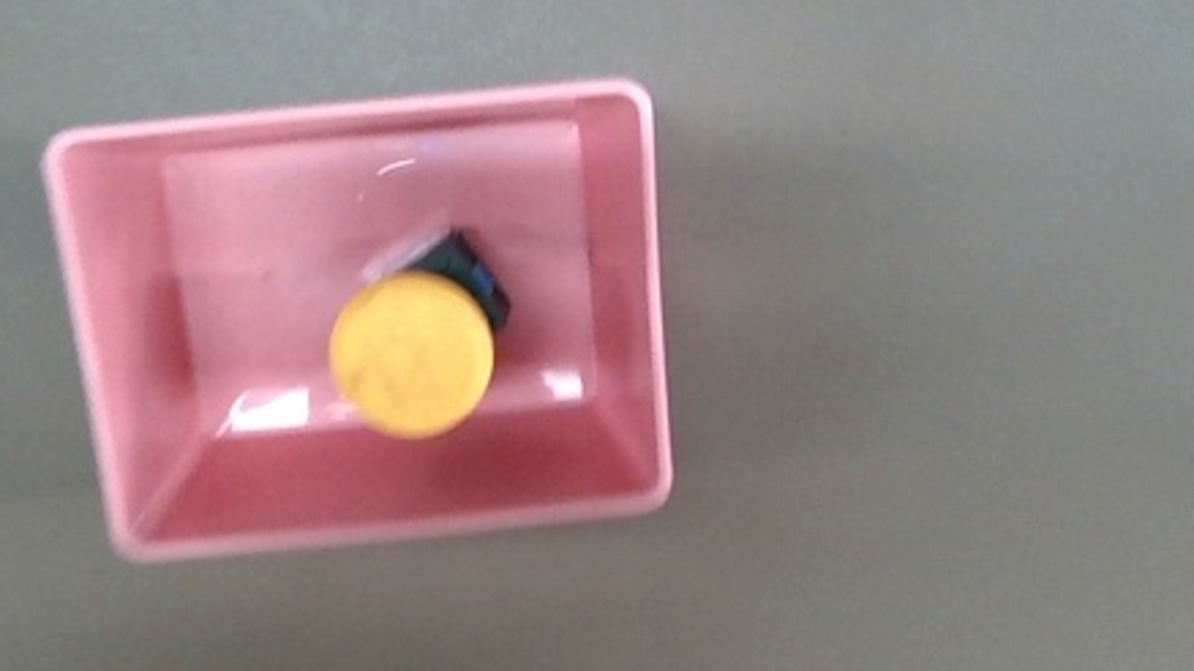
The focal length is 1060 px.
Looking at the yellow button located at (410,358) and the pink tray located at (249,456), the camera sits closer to the yellow button.
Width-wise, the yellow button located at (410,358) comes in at 38 mm.
